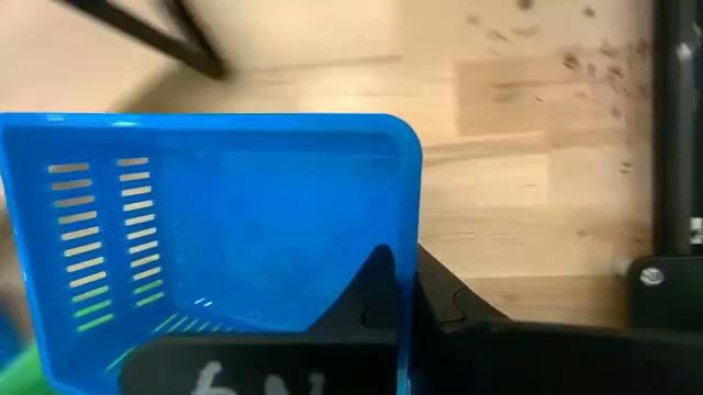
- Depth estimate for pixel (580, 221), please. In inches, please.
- Approximately 8.3 inches.
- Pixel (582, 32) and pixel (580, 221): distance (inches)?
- Around 4.4 inches.
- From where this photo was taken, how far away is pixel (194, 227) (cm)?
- 18.6 centimetres from the camera.
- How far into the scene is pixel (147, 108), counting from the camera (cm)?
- Looks like 23.4 centimetres.
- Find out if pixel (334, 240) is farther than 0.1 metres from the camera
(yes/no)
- yes
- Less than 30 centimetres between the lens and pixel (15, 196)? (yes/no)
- yes
